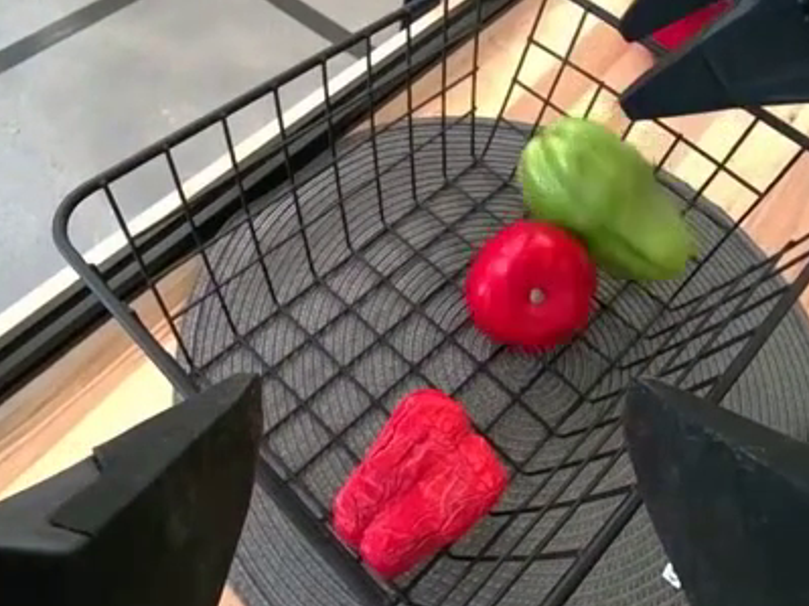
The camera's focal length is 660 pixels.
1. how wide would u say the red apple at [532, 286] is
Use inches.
Somewhere near 2.6 in.
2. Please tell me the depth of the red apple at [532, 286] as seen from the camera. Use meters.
0.330 m, roughly.
